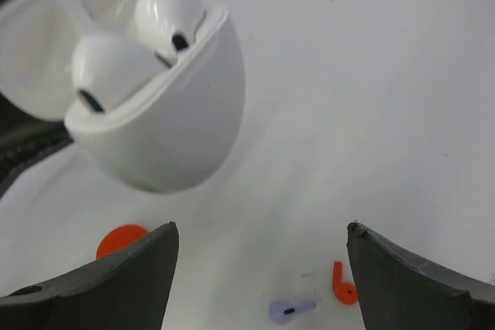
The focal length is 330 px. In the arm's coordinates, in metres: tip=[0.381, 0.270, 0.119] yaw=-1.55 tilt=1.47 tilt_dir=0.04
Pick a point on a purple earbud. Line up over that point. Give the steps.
Purple earbud: pixel (281, 311)
Spot straight below the gripper: (262, 228)
Gap right in the picture ≈ -0.004 m
Gap up in the picture ≈ -0.014 m
Picture right, in the arm's axes = (cos(yaw), sin(yaw)) = (cos(-1.55), sin(-1.55)) = (0.021, -1.000)
Picture up, in the arm's axes = (-sin(yaw), cos(yaw)) = (1.000, 0.021)
Move = gap right × picture right + gap up × picture up = -0.004 × (0.021, -1.000) + (-0.014) × (1.000, 0.021) = (-0.014, 0.004) m
New position = tip + move = (0.381, 0.270) + (-0.014, 0.004) = (0.367, 0.274) m
Length of the move = √((-0.014)² + 0.004²) = 0.015 m
Lined up before moving (within 0.02 m)? 0.015 < 0.02, so yes
